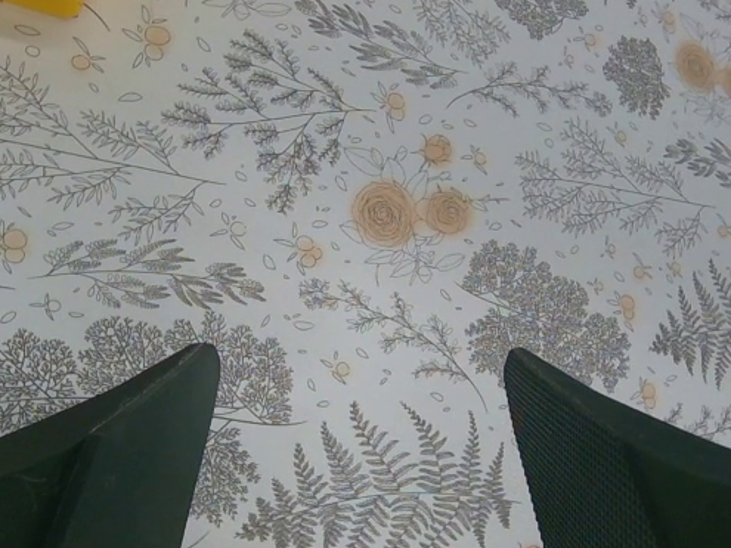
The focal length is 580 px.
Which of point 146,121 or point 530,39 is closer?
point 146,121

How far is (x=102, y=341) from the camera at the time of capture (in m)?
0.279

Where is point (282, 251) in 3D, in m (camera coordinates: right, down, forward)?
(-0.045, -0.012, 0.315)

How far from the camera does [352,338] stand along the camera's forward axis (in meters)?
0.320

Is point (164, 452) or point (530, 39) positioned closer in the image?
point (164, 452)

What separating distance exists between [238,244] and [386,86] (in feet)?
0.438

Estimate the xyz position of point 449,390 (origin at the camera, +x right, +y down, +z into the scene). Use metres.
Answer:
(0.049, 0.067, 0.334)

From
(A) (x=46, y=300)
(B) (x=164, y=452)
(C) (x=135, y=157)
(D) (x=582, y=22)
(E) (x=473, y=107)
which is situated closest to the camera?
(B) (x=164, y=452)

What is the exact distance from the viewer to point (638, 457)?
79 millimetres

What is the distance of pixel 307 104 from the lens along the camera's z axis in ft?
1.097

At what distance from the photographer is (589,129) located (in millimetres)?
398

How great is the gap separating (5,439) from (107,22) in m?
0.282

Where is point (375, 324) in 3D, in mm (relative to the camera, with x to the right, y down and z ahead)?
(6, 28, 325)

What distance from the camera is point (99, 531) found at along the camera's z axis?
0.277 feet

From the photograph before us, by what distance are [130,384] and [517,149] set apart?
31.7 centimetres

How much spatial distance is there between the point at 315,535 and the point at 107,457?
236mm

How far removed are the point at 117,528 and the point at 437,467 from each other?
0.841 ft

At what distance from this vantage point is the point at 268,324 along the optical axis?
30.6 centimetres

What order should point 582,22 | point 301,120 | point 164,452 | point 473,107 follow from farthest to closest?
point 582,22 > point 473,107 > point 301,120 > point 164,452

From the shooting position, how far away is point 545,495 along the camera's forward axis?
0.115m

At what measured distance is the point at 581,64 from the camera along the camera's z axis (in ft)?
1.329

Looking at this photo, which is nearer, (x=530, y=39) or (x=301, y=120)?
(x=301, y=120)

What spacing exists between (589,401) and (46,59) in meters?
0.306
